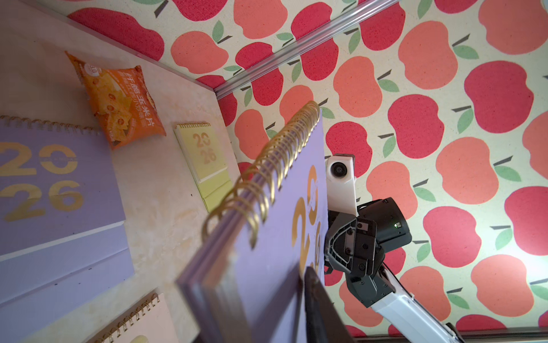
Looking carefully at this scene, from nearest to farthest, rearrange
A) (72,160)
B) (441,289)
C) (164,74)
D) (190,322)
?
1. (72,160)
2. (190,322)
3. (164,74)
4. (441,289)

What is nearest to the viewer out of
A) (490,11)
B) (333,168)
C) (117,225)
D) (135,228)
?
(333,168)

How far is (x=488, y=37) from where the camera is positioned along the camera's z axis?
0.528 m

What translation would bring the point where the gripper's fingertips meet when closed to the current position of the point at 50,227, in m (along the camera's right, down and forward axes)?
(-0.256, 0.015, 0.127)

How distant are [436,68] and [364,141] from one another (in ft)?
0.892

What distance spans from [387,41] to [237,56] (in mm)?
479

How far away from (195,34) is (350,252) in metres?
0.559

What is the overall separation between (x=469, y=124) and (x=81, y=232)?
0.899 metres

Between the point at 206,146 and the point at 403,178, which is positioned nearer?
the point at 206,146

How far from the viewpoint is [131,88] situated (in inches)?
12.83

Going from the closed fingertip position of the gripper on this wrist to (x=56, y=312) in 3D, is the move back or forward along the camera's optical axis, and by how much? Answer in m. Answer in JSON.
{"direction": "forward", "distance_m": 0.114}

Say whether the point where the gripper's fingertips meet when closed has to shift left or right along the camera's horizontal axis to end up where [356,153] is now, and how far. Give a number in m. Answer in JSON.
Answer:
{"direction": "right", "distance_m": 0.295}

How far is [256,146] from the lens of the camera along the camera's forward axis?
762mm

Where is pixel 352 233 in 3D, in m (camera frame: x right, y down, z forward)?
(0.098, 0.073, 0.227)

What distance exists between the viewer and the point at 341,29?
2.062ft

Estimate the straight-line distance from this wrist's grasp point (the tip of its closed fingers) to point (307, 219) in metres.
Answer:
0.040

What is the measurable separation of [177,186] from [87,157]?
16.6 centimetres

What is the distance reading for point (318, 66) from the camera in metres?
0.669

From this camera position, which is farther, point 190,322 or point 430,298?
point 430,298

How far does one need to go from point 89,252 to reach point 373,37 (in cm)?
83.6

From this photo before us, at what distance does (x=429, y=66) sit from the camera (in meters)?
0.573

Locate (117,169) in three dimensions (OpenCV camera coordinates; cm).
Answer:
(-25.1, 0.2, 31.4)

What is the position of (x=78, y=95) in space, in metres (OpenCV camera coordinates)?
(-0.294, -0.104, 0.293)

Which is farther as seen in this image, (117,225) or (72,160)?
(117,225)

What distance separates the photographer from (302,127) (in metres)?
0.114

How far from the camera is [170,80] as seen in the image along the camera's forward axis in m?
0.501

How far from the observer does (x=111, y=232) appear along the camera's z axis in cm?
28.0
